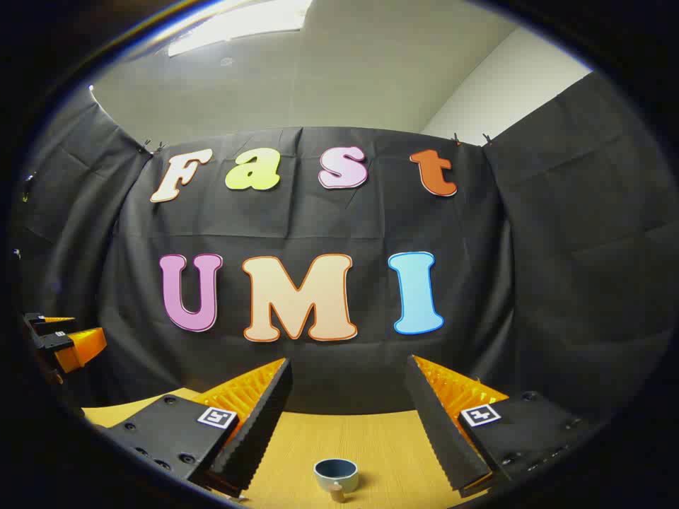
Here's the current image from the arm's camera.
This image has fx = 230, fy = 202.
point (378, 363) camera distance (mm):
635
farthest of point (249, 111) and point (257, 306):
point (249, 111)
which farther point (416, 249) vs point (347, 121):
point (347, 121)
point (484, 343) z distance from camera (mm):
633
